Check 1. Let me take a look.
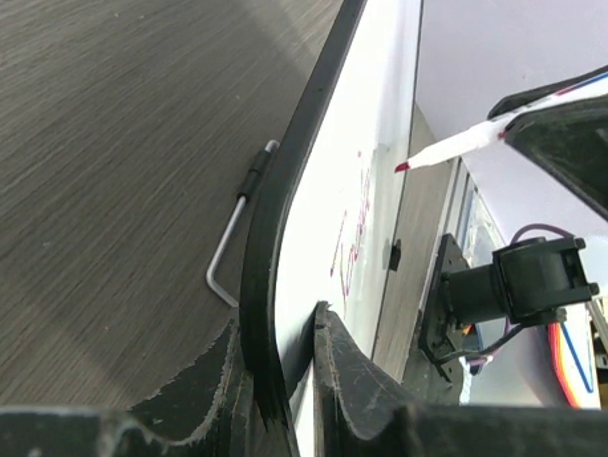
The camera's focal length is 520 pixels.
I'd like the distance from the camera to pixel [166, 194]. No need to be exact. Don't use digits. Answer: Thirty-two centimetres.
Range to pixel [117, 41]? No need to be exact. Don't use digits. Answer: Thirty-three centimetres.
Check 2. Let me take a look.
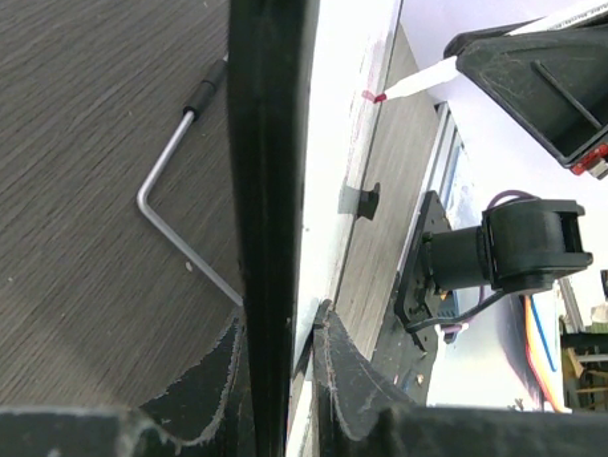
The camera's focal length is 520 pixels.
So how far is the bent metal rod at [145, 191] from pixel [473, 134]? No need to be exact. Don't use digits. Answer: Sixty-four centimetres.
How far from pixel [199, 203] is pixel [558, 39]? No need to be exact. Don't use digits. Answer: Nineteen centimetres.
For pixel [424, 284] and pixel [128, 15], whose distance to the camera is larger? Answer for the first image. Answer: Pixel [424, 284].
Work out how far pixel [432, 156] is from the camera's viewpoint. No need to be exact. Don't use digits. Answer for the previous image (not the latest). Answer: Twenty-three centimetres.
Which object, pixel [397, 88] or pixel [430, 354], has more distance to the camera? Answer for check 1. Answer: Pixel [430, 354].
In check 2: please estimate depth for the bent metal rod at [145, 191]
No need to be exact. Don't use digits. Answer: Twenty-six centimetres.
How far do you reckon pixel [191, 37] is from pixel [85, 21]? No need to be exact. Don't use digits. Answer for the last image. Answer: Eight centimetres.
